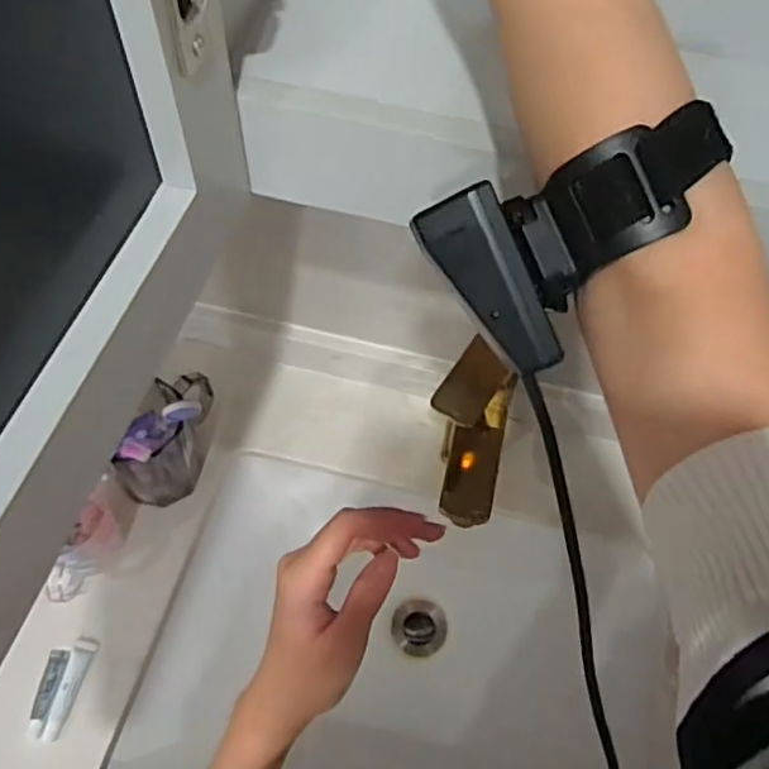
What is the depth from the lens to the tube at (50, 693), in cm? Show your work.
Edges: (62, 647), (30, 737)
Actual size parallel to the image plane ≈ 7.6 cm
Apparent size = sqrt((62 - 30)^2 + (737 - 647)^2) = 96 px
Focal length ≈ 700 px
Distance = focal length * actual size / apparent size = 700 * 7.6 / 96 = 55.4 cm
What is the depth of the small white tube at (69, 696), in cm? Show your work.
Edges: (89, 638), (45, 741)
Actual size parallel to the image plane ≈ 8.9 cm
Apparent size = sqrt((89 - 45)^2 + (741 - 638)^2) = 112 px
Distance = focal length * actual size / apparent size = 700 * 8.9 / 112 = 55.6 cm
